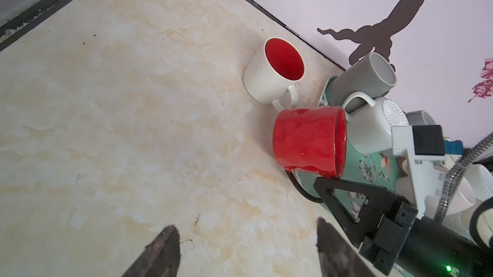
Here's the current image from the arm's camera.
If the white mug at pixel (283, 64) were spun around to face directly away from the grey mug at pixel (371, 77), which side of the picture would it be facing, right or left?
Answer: left
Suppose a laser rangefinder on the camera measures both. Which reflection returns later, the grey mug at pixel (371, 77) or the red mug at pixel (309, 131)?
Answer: the grey mug
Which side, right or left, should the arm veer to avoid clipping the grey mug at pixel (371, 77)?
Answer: left
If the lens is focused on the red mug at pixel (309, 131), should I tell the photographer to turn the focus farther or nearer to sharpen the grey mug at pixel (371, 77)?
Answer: farther
